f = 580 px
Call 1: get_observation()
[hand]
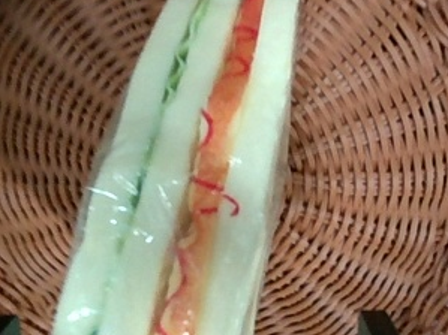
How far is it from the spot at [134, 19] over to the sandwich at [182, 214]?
The spot at [134, 19] and the sandwich at [182, 214] sit about 10 centimetres from each other.
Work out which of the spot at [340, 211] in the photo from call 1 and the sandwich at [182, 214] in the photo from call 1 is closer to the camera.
From the camera's viewpoint, the closer of the spot at [340, 211] in the photo from call 1 and the sandwich at [182, 214] in the photo from call 1 is the sandwich at [182, 214] in the photo from call 1.
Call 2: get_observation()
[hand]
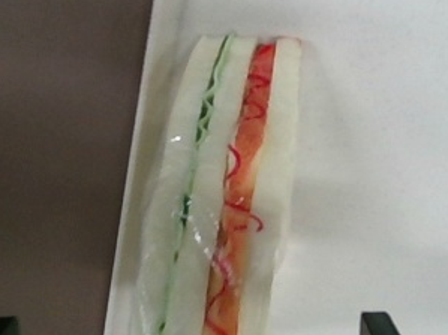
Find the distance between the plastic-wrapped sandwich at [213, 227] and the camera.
The camera's distance to the plastic-wrapped sandwich at [213, 227] comes out to 22 centimetres.
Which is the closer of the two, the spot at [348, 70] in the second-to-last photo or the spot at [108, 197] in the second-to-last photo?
Of the two, the spot at [348, 70] in the second-to-last photo and the spot at [108, 197] in the second-to-last photo, the one nearest the camera is the spot at [108, 197] in the second-to-last photo.
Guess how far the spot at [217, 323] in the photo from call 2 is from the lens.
The depth of the spot at [217, 323] in the photo from call 2 is 20 centimetres.
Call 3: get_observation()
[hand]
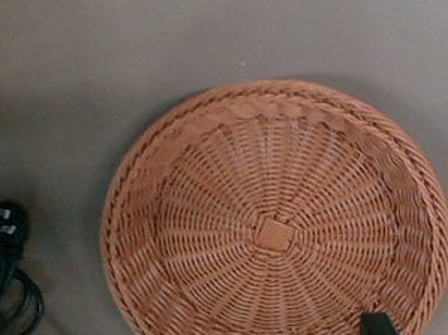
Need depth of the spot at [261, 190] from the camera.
The spot at [261, 190] has a depth from the camera of 51 centimetres.
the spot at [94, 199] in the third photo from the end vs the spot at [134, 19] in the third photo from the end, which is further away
Of the pair the spot at [94, 199] in the third photo from the end and the spot at [134, 19] in the third photo from the end, the one farther out is the spot at [134, 19] in the third photo from the end.
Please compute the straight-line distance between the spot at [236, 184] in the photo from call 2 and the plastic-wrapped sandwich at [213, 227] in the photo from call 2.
Measured in 3D, the distance from the spot at [236, 184] in the photo from call 2 to the plastic-wrapped sandwich at [213, 227] in the photo from call 2 is 2 centimetres.
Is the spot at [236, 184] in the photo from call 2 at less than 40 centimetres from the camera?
Yes
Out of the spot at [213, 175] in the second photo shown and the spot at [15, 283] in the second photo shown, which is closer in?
Comparing the spot at [213, 175] in the second photo shown and the spot at [15, 283] in the second photo shown, the smaller distance from the camera belongs to the spot at [213, 175] in the second photo shown.
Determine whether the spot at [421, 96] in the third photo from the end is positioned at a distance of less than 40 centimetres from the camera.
Yes
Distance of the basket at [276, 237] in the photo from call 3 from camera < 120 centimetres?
Yes
